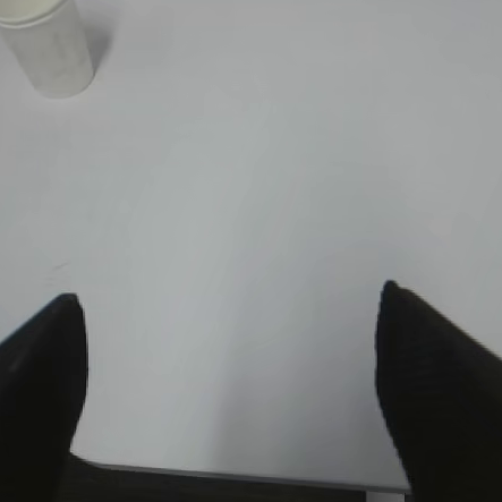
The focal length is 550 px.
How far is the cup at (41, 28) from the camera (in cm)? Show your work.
Actual size ≈ 6.0 cm
Opposite edges: (2, 38), (80, 19)
Apparent size = √((80 - 2)² + (38 - 19)²) = 80 px
Distance from the camera = focal length · actual size / apparent size = 550 · 6.0 / 80 = 41.2 cm
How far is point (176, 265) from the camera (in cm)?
38.2
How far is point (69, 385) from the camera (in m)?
0.106
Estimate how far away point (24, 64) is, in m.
0.447
